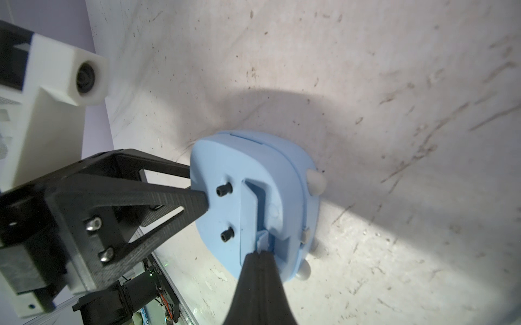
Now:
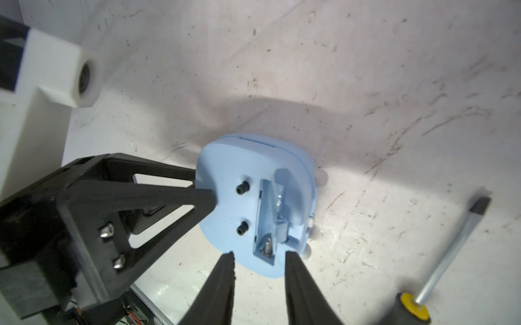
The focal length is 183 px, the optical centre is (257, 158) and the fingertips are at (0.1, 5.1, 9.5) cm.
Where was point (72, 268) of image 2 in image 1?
[62, 255]
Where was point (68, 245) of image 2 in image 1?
[58, 234]
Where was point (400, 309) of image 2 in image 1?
out of view
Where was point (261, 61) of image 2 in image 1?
[258, 46]
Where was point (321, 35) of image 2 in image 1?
[323, 4]
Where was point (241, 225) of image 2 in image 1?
[227, 230]
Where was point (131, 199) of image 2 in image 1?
[116, 195]
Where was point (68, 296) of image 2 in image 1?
[61, 281]
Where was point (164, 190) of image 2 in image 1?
[150, 189]
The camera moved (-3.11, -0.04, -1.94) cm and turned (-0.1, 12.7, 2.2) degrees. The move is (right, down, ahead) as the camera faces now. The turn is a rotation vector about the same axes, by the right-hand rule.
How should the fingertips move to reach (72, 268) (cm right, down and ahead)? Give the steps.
In image 1: (62, 255)
Lens distortion: small
Without the rotation = (62, 255) rotated by (0.1, -12.7, -2.2) degrees = (-47, 299)
Parallax in x = -47 − 72 = -119 px
Pixels from centre = -47 − 257 = -304 px
Depth = (focal length × move right − pixels from centre × move ahead) ÷ parallax = (183 × (-3.11) − (-304) × (-1.94)) ÷ (-119) = (-569.13 − 589.76) ÷ (-119) = -1158.89 ÷ (-119) = 9.7 cm
Right of the camera ≈ -9.8 cm
Down from the camera ≈ 5.5 cm
Offset = (right, down, depth) − fingertips = (-9.8, 5.5, 9.7) − (0.1, 5.1, 9.5) = (-9.9, 0.4, 0.2) cm
Between the fingers? no
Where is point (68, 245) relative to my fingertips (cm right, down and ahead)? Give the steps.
In image 1: (58, 234)
Lens distortion: small
Without the rotation = (58, 234) rotated by (0.1, -12.7, -2.2) degrees = (-56, 272)
Parallax in x = -56 − 68 = -124 px
Pixels from centre = -56 − 257 = -313 px
Depth = (focal length × move right − pixels from centre × move ahead) ÷ parallax = (183 × (-3.11) − (-313) × (-1.94)) ÷ (-124) = (-569.13 − 607.22) ÷ (-124) = -1176.35 ÷ (-124) = 9.5 cm
Right of the camera ≈ -9.8 cm
Down from the camera ≈ 4.3 cm
Offset = (right, down, depth) − fingertips = (-9.8, 4.3, 9.5) − (0.1, 5.1, 9.5) = (-9.9, -0.8, 0.0) cm
Between the fingers? no
